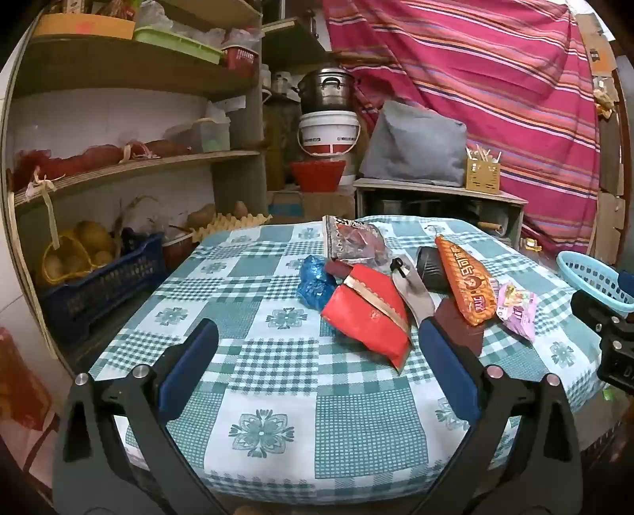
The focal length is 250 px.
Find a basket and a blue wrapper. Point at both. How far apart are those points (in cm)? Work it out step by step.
Basket: pixel (124, 281), depth: about 39.7 cm
Blue wrapper: pixel (316, 288), depth: about 28.8 cm
Gap in the image plane: about 40.7 cm
Depth gap = 39.7 - 28.8 = 10.9 cm
Total distance = sqrt(gap in the image plane^2 + depth gap^2) = sqrt(40.7^2 + 10.9^2) = 42.1 cm
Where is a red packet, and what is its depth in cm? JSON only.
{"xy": [366, 308], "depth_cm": 21.4}
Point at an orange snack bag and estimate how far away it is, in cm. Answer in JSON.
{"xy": [470, 279], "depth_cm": 24.5}
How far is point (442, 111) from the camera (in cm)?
101.3
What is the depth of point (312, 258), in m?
0.31
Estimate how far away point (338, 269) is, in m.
0.29
